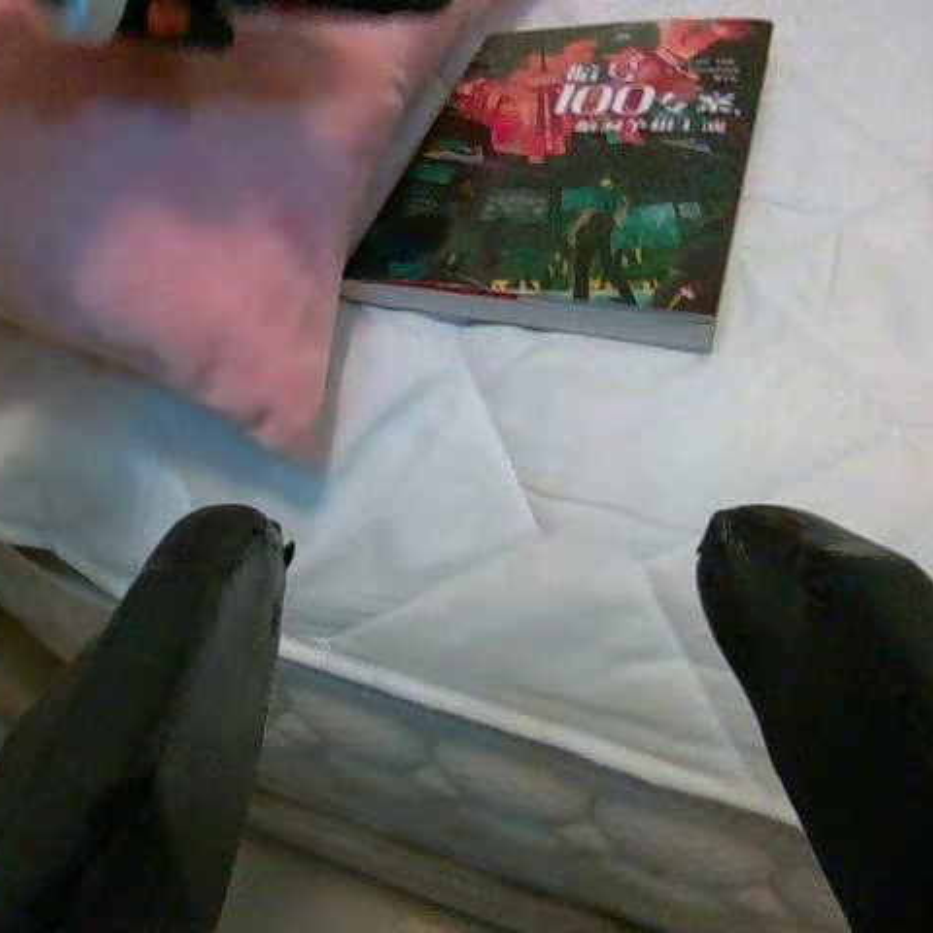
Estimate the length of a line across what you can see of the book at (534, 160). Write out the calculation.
True size ≈ 13.4 cm
Edges: (421, 146), (741, 187)
Size in pixels = sqrt((741 - 421)^2 + (187 - 146)^2) = 323 px
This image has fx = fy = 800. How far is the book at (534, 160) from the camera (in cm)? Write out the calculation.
Distance = focal length * true size / size in pixels = 800 * 13.4 / 323 = 33.2 cm
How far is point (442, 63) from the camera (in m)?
0.367
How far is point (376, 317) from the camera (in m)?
0.300
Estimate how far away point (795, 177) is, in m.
0.305
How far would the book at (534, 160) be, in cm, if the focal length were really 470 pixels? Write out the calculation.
Distance = focal length * true size / size in pixels = 470 * 13.4 / 323 = 19.5 cm
